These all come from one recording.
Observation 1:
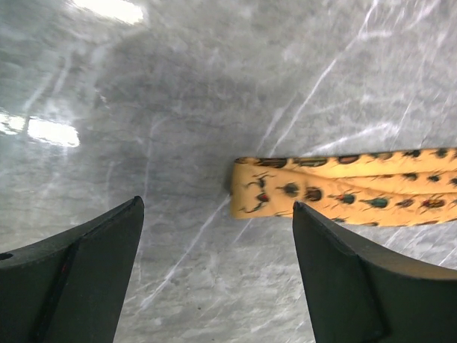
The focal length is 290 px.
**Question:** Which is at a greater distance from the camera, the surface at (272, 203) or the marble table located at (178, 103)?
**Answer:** surface at (272, 203)

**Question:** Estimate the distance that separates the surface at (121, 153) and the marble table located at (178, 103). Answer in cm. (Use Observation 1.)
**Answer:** 4.6

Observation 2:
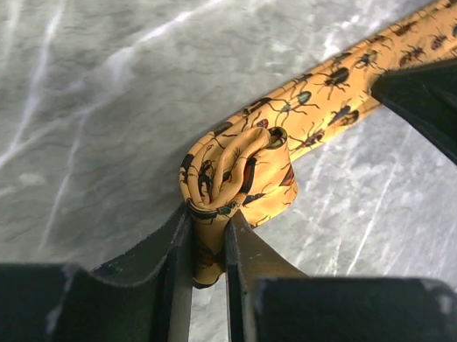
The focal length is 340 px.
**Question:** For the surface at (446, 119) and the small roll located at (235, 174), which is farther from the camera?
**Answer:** surface at (446, 119)

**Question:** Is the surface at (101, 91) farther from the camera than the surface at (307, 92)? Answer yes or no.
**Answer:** No

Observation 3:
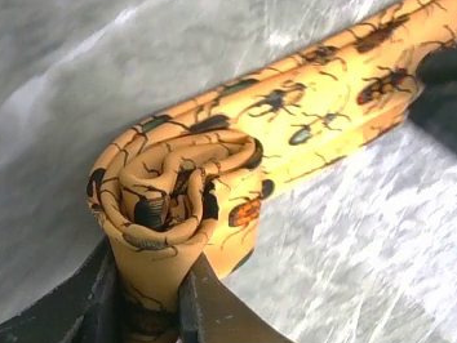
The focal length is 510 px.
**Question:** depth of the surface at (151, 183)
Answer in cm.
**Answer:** 12.7

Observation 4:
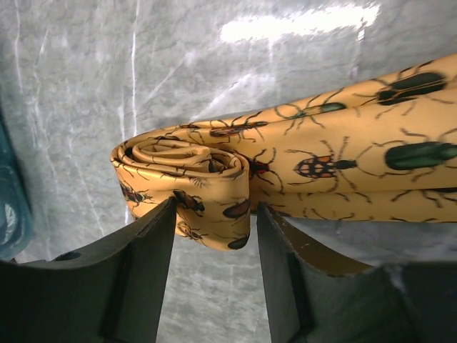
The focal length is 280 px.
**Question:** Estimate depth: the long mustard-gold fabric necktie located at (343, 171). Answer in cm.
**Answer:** 11.5

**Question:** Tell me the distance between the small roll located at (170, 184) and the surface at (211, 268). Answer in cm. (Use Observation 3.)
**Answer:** 2.7

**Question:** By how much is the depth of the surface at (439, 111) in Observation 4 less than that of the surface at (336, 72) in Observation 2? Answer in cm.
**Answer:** 11.6

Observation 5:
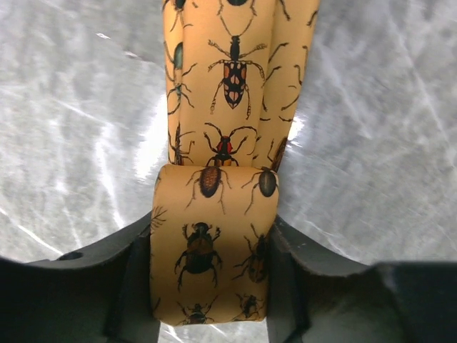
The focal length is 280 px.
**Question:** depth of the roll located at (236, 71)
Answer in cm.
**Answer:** 10.0

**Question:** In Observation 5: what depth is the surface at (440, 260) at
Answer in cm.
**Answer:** 16.4

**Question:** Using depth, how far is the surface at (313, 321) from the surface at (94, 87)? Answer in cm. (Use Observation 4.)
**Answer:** 20.1

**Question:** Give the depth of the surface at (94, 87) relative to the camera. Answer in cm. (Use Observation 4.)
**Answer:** 19.7

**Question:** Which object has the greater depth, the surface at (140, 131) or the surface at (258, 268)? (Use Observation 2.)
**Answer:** surface at (140, 131)

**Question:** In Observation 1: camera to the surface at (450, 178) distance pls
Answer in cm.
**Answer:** 27.7

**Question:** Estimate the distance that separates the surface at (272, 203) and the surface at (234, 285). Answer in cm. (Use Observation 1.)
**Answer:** 8.7

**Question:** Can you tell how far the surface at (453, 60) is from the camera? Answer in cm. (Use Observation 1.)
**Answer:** 23.2

